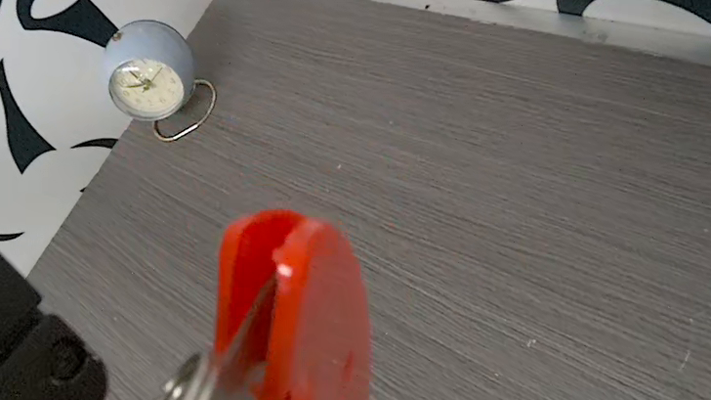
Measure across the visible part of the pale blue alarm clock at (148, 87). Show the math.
True span ≈ 8.7 cm
Opposite edges: (124, 112), (188, 48)
Apparent span = √((188 - 124)² + (112 - 48)²) = 91 px
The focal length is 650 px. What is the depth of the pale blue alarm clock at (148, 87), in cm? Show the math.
Depth = focal length · true span / apparent span = 650 · 8.7 / 91 = 62.1 cm
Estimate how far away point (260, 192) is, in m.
0.576
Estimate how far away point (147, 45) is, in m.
0.606
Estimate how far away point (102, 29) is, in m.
0.738
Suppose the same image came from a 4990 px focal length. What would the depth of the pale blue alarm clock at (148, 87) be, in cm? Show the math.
Depth = focal length · true span / apparent span = 4990 · 8.7 / 91 = 477.1 cm
